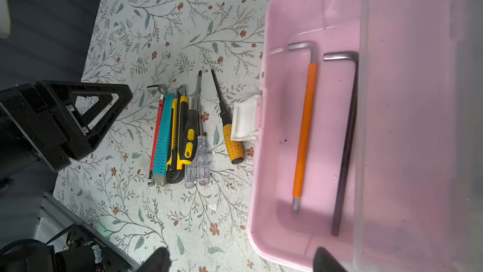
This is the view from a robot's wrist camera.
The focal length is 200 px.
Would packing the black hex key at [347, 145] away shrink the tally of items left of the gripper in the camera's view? no
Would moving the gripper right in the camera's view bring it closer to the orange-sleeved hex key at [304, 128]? yes
